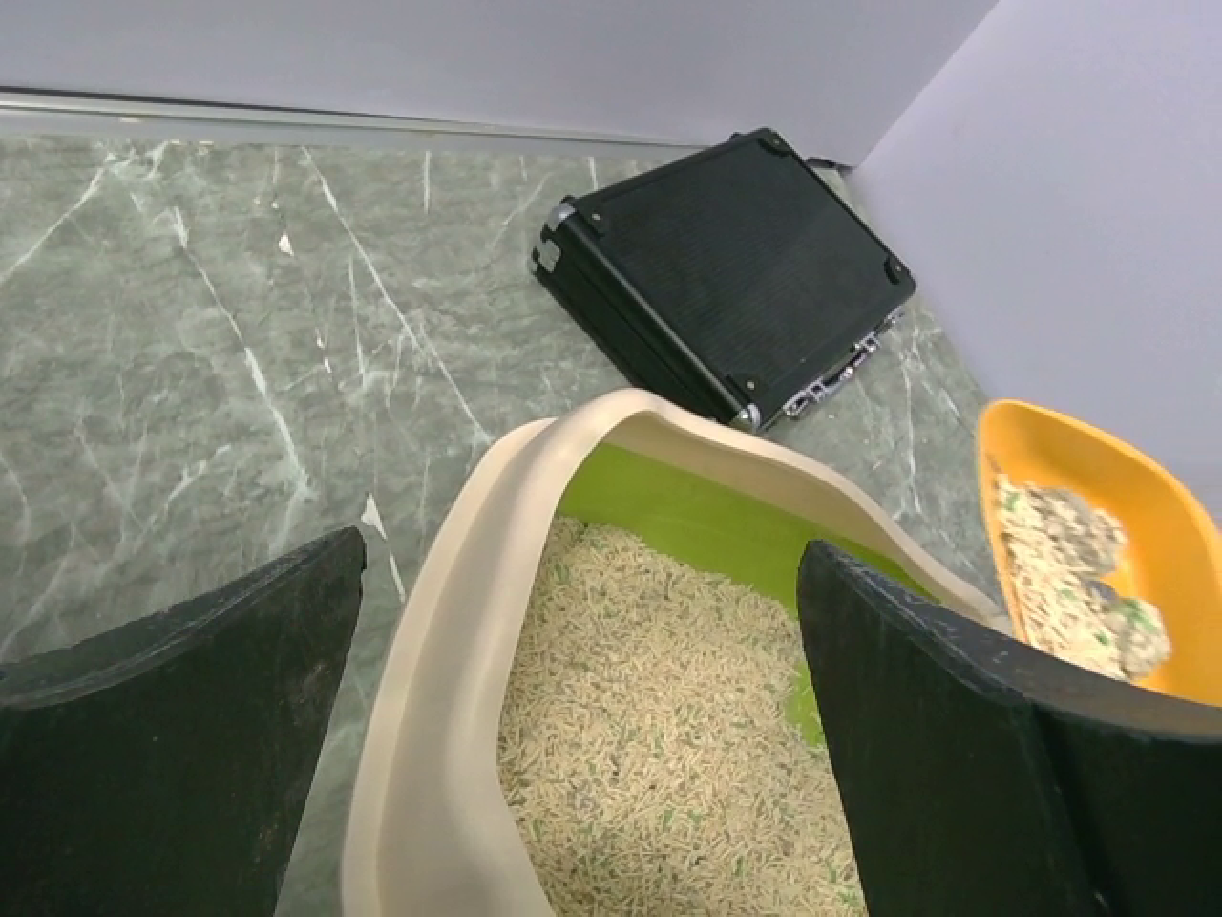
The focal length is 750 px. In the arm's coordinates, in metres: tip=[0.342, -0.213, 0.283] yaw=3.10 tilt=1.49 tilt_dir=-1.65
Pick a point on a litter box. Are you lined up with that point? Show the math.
Litter box: pixel (715, 497)
Spot straight below the gripper: (415, 732)
Gap right in the picture: about 0.147 m
Gap up in the picture: about 0.148 m
Picture right, in the arm's axes = (cos(yaw), sin(yaw)) = (cos(3.10), sin(3.10)) = (-0.999, 0.042)
Picture up, in the arm's axes = (-sin(yaw), cos(yaw)) = (-0.042, -0.999)
Move = gap right * picture right + gap up * picture up = 0.147 * (-0.999, 0.042) + 0.148 * (-0.042, -0.999) = (-0.153, -0.142) m
New position = tip + move = (0.342, -0.213) + (-0.153, -0.142) = (0.189, -0.355) m
Distance to move = sqrt((-0.153)^2 + (-0.142)^2) = 0.209 m
Lined up (within 0.02 m)? 0.209 >= 0.02, so no
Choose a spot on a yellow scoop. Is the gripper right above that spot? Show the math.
Yellow scoop: pixel (1033, 444)
Spot straight below the gripper: (415, 732)
Gap right in the picture: about 0.151 m
Gap up in the picture: about 0.070 m
Picture right, in the arm's axes = (cos(yaw), sin(yaw)) = (cos(3.10), sin(3.10)) = (-0.999, 0.042)
Picture up, in the arm's axes = (-sin(yaw), cos(yaw)) = (-0.042, -0.999)
Move = gap right * picture right + gap up * picture up = 0.151 * (-0.999, 0.042) + 0.070 * (-0.042, -0.999) = (-0.154, -0.064) m
New position = tip + move = (0.342, -0.213) + (-0.154, -0.064) = (0.188, -0.277) m
Distance to move = sqrt((-0.154)^2 + (-0.064)^2) = 0.167 m
Lined up (within 0.02 m)? 0.167 >= 0.02, so no
